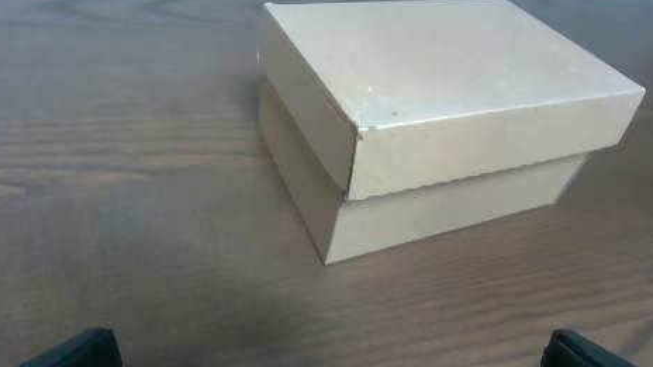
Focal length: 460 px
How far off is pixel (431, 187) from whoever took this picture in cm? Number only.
25.3
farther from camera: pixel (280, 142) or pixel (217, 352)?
pixel (280, 142)
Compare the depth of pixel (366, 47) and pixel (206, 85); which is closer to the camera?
pixel (366, 47)
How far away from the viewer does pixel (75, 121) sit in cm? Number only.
33.0
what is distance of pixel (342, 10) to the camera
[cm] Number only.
29.1
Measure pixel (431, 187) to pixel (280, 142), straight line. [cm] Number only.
11.1
